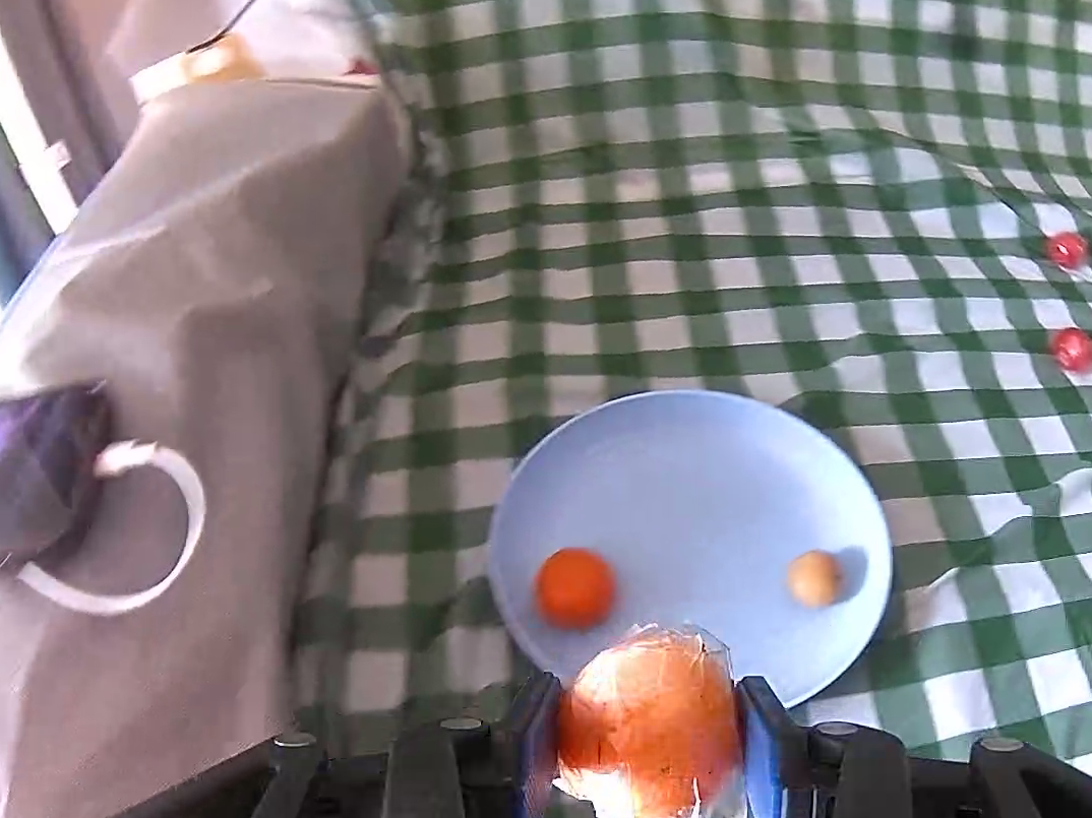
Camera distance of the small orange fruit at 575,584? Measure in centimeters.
34.0 cm.
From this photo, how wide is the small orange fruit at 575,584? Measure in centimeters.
3.8 cm.
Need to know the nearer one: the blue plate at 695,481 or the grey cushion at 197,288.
The grey cushion.
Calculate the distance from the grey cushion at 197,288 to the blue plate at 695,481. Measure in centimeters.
27.1 cm.
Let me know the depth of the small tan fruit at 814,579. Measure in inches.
13.9 in.
